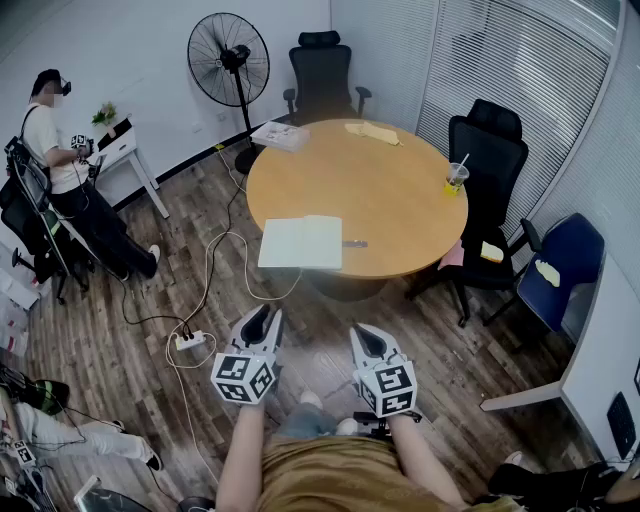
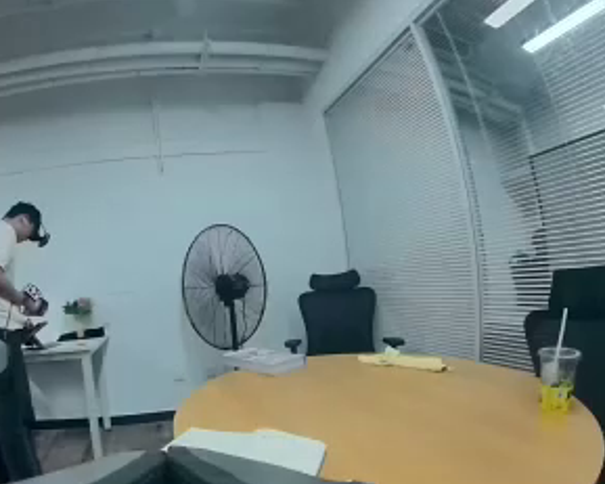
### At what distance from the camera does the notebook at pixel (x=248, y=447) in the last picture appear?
The depth is 0.49 metres.

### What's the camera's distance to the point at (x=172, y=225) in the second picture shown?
Its depth is about 2.26 metres.

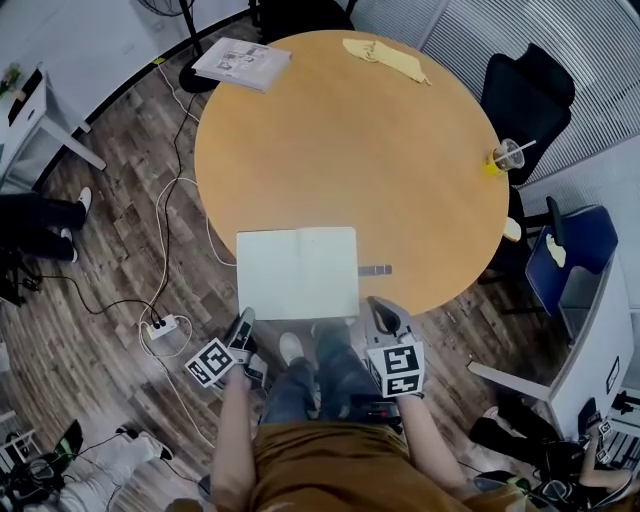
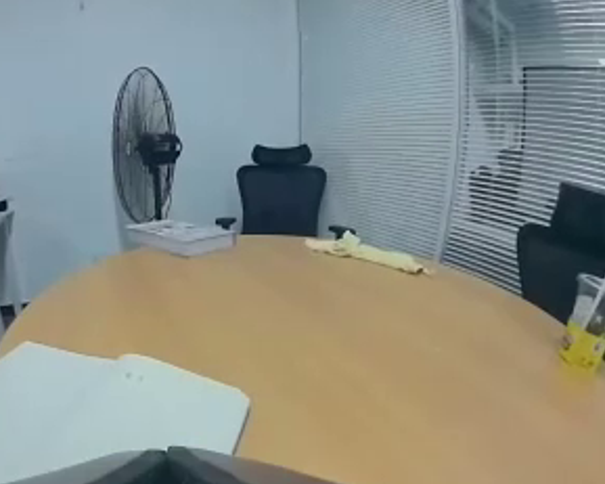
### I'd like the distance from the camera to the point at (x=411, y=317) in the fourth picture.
Around 0.52 metres.

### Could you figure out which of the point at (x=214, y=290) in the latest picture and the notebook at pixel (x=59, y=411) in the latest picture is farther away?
The point at (x=214, y=290) in the latest picture is the more distant one.

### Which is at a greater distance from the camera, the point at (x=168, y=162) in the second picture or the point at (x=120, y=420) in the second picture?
the point at (x=168, y=162) in the second picture

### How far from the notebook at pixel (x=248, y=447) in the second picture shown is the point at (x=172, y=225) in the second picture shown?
About 2.05 metres apart.

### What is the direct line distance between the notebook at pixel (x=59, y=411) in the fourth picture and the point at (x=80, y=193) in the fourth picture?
Roughly 1.89 metres in a straight line.

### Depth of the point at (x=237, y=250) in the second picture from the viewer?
It's 2.03 metres away.

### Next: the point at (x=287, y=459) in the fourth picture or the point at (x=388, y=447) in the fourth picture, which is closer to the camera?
The point at (x=287, y=459) in the fourth picture, it seems.

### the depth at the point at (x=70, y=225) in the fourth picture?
It's roughly 1.61 metres from the lens.

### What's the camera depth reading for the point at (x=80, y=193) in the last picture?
Roughly 1.61 metres.

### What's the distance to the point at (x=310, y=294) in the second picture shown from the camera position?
That's 2.24 metres.

